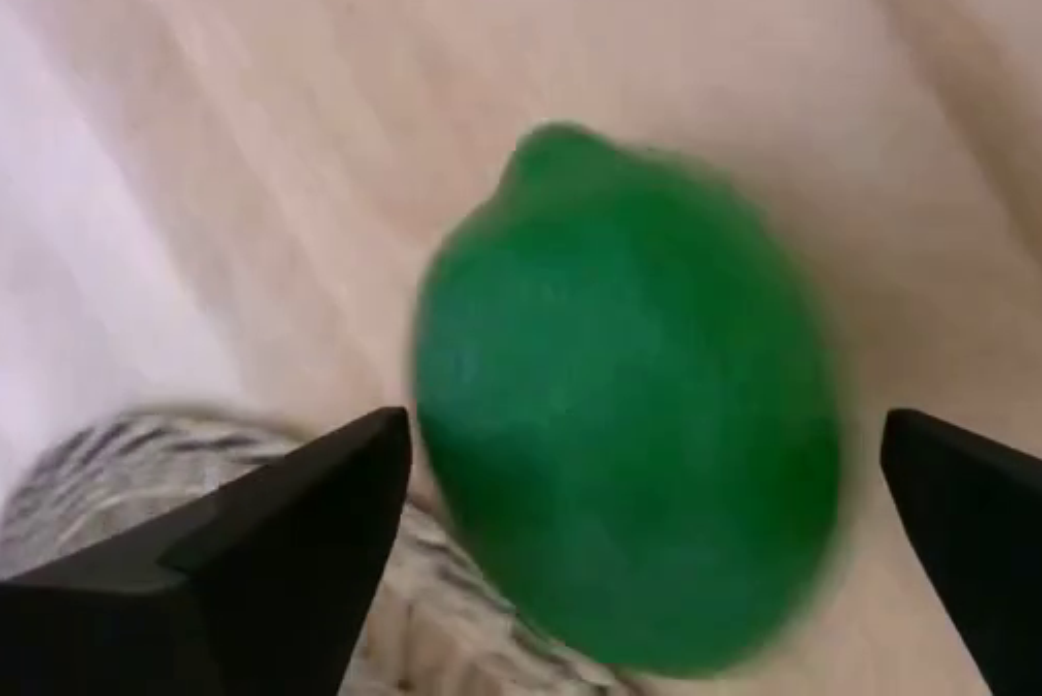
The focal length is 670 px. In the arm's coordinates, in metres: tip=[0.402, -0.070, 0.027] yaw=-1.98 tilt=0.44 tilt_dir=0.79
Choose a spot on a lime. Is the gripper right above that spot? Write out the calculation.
Lime: pixel (624, 395)
Spot straight below the gripper: (648, 447)
Gap right in the image ≈ 0.003 m
Gap up in the image ≈ 0.015 m
Image right, in the arm's axes = (cos(yaw), sin(yaw)) = (cos(-1.98), sin(-1.98)) = (-0.398, -0.917)
Image up, in the arm's axes = (-sin(yaw), cos(yaw)) = (0.917, -0.398)
Move = gap right · image right + gap up · image up = 0.003 · (-0.398, -0.917) + 0.015 · (0.917, -0.398) = (0.013, -0.009) m
Target = tip + move = (0.402, -0.070) + (0.013, -0.009) = (0.415, -0.079) m
Length of the move = √(0.013² + (-0.009)²) = 0.016 m
Lined up (within 0.02 m)? 0.016 < 0.02, so yes
